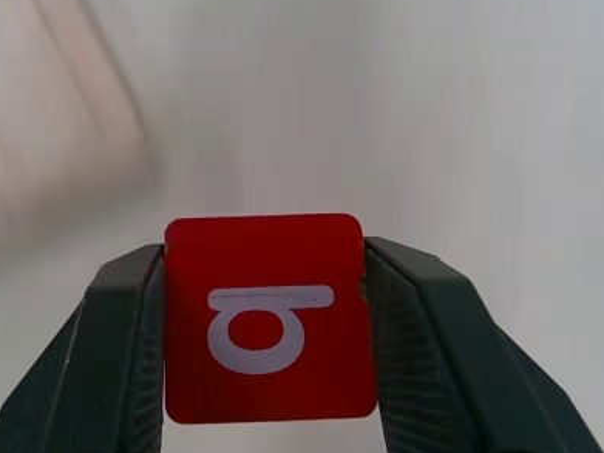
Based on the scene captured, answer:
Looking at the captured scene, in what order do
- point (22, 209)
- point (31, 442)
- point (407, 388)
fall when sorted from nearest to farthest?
point (31, 442)
point (407, 388)
point (22, 209)

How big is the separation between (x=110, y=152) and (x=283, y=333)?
73 mm

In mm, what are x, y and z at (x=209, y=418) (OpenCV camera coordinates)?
(-15, 30, 95)

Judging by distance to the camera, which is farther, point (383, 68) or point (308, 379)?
point (383, 68)

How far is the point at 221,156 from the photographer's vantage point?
151 millimetres

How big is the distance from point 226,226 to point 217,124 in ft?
0.208

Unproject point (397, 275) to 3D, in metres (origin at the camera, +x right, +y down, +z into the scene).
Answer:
(0.013, 0.007, 0.084)

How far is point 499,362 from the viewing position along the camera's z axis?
0.068 m

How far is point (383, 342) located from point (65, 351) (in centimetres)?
4.5

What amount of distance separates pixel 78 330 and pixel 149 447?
16mm

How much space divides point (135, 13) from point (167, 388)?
10.6 cm

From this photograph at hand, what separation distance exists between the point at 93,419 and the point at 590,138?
6.09 inches

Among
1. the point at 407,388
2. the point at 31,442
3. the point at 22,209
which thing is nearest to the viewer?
the point at 31,442

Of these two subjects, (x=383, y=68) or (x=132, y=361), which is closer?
(x=132, y=361)

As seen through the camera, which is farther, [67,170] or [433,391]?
[67,170]

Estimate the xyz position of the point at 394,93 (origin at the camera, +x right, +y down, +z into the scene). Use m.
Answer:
(0.024, -0.035, 0.165)

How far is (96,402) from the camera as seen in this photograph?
0.199ft

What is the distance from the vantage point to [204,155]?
0.150 m

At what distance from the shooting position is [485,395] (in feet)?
0.210

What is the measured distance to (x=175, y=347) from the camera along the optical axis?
0.094 metres

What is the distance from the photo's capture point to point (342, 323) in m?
0.097

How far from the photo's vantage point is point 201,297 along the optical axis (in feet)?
0.309

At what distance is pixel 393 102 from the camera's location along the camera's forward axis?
6.47 inches
